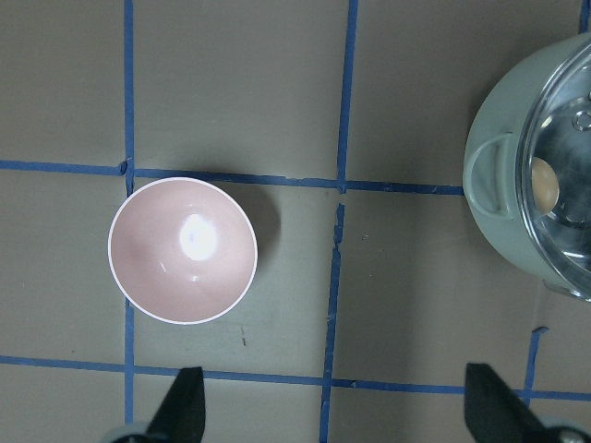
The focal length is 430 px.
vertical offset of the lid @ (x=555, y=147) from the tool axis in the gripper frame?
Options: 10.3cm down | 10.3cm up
10.3cm up
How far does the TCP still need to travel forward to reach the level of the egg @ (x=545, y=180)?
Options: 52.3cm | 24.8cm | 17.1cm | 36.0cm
24.8cm
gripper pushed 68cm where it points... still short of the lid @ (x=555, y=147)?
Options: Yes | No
No
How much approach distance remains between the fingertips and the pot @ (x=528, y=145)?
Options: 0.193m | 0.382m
0.193m
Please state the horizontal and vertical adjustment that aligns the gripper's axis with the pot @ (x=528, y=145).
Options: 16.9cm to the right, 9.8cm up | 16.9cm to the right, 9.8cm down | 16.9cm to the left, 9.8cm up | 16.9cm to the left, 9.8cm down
16.9cm to the right, 9.8cm up
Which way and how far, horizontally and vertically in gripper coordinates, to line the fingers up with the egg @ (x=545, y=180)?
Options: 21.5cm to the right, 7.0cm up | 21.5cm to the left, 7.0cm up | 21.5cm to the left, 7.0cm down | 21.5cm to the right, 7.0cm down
21.5cm to the right, 7.0cm up
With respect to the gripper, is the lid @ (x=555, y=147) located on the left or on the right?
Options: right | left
right
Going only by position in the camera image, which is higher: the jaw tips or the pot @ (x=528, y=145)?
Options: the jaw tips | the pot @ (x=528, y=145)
the pot @ (x=528, y=145)
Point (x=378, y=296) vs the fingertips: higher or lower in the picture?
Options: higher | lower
higher
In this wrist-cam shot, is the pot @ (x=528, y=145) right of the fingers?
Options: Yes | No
Yes
